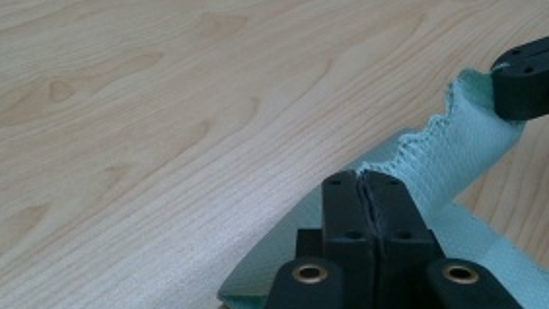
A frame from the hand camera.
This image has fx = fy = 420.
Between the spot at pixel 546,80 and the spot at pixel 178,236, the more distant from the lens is the spot at pixel 178,236.
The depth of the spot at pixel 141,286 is 16.7 cm.
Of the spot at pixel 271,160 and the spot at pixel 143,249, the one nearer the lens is the spot at pixel 143,249.
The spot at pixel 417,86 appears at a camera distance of 27.5 cm.
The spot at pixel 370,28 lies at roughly 31.0 cm from the camera.
